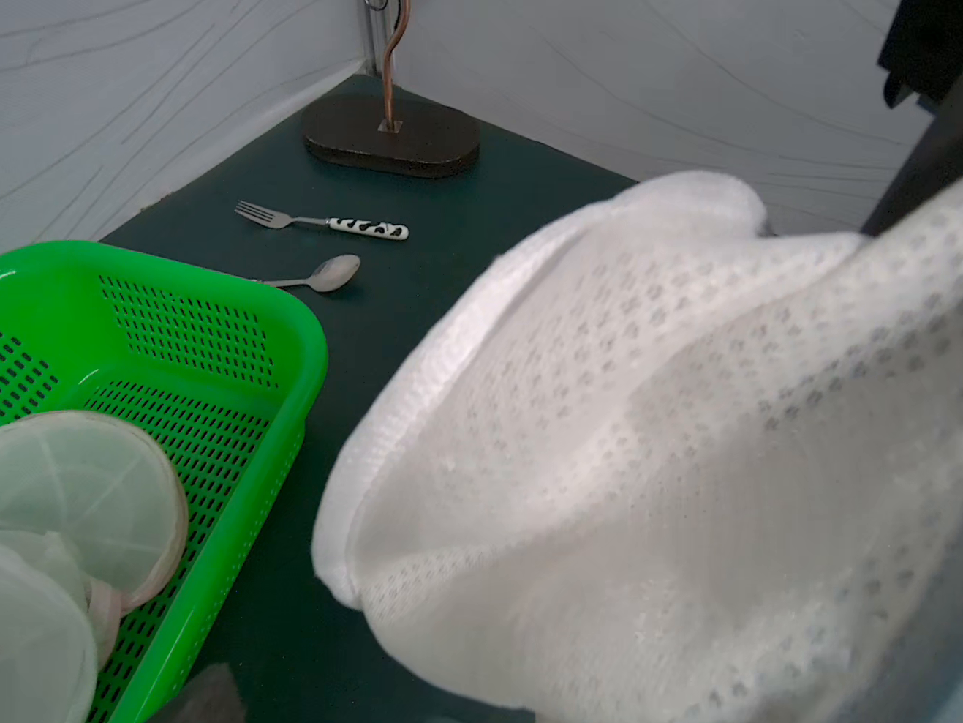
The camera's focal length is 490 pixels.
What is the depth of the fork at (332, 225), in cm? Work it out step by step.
True size ≈ 18.5 cm
Edge pixels: (236, 211), (406, 237)
Apparent size = √((406 - 236)² + (237 - 211)²) = 172 px
Distance from the camera = focal length × true size / apparent size = 490 × 18.5 / 172 = 52.7 cm
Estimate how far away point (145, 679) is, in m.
0.22
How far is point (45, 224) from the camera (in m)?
0.47
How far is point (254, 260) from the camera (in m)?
0.49
